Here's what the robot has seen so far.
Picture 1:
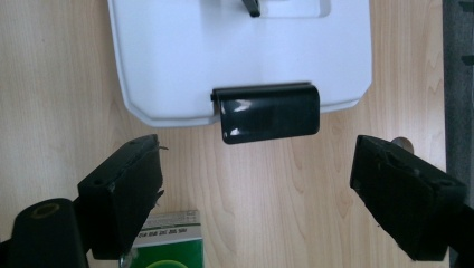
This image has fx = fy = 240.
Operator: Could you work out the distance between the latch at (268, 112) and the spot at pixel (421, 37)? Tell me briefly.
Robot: My estimate is 0.350 m.
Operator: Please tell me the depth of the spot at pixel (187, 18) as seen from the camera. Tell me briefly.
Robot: It's 0.148 m away.
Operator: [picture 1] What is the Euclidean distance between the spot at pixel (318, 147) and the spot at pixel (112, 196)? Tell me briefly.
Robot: 0.301 m or so.
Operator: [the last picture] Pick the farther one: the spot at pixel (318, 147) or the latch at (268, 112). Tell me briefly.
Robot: That would be the spot at pixel (318, 147).
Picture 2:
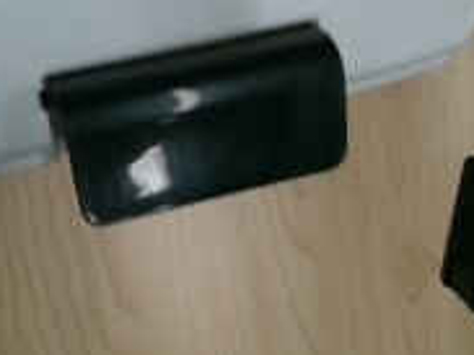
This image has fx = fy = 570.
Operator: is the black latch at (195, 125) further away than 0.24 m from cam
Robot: No
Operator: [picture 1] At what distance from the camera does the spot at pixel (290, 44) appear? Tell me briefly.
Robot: Its depth is about 0.163 m.
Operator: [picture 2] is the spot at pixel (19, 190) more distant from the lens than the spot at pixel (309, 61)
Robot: Yes
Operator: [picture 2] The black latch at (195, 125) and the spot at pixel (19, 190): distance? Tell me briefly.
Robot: Just about 0.168 m.
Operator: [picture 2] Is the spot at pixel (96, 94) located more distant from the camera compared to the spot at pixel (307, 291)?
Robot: No
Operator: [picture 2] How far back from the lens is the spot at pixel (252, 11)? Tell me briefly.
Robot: 0.135 m or so.
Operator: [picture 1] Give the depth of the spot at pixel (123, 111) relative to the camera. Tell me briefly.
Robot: It's about 0.277 m away.
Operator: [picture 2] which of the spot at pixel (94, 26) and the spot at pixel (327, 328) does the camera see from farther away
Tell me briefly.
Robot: It's the spot at pixel (327, 328).
